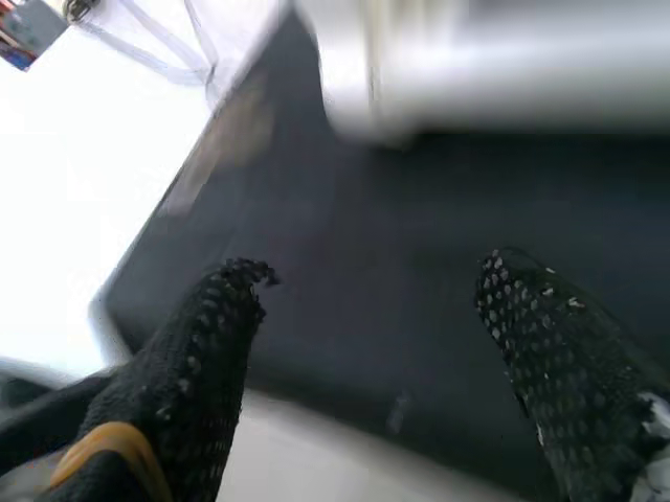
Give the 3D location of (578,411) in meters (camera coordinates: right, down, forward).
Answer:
(0.037, 0.025, 0.064)

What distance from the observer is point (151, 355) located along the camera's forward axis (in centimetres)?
6.4

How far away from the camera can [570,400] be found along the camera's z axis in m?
0.07

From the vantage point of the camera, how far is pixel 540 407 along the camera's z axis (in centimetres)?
7.4

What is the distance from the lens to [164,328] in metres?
0.07

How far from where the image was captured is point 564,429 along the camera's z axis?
0.07 metres

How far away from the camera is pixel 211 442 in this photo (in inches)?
2.60

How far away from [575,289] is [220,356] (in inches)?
2.53

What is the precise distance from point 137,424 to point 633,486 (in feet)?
0.22

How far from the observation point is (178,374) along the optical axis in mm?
60

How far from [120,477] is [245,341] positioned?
3.4 centimetres

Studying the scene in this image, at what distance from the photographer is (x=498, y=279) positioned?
90 millimetres

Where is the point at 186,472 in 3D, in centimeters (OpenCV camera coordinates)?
(-2.1, 3.2, 6.0)

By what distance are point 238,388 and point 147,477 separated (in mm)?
26

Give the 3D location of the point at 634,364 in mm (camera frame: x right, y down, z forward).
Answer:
(43, 17, 61)

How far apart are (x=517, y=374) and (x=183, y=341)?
6.2 cm

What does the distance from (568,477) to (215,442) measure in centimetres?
5.7

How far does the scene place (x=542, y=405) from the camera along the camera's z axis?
74 mm
